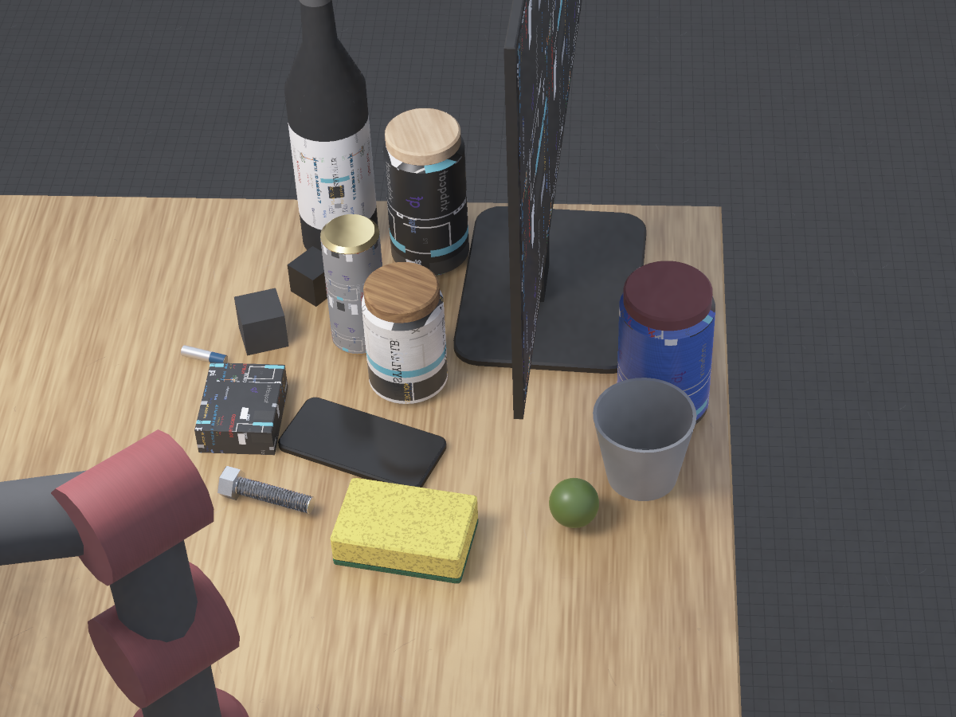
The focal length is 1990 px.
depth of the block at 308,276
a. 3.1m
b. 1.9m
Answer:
b
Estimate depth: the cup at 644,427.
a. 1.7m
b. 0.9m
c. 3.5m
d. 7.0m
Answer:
a
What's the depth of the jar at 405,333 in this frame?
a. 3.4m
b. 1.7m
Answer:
b
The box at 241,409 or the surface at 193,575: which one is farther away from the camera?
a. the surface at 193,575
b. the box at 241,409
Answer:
b
